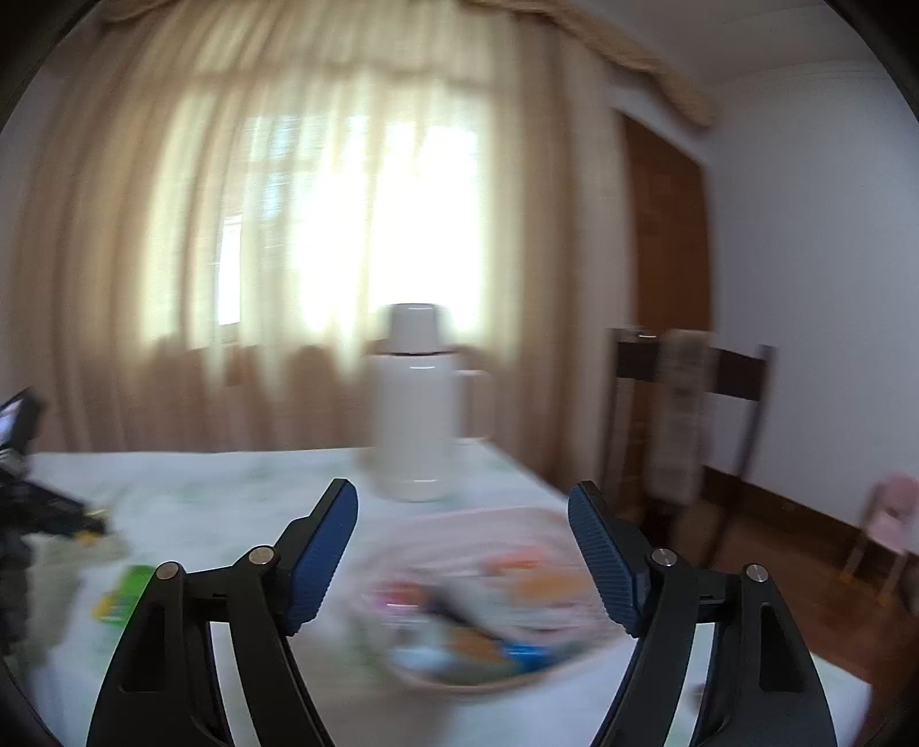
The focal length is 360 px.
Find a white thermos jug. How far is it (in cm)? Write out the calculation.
Pixel: (416, 392)
Edges: (429, 304), (429, 500)
Size in the image = 500 - 304 = 196 px
Actual size ≈ 24.5 cm
Depth = focal length * actual size / size in the image = 360 * 24.5 / 196 = 45.0 cm
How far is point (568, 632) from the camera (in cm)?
17.8
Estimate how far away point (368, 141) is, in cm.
81.3
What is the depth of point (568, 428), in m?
1.24
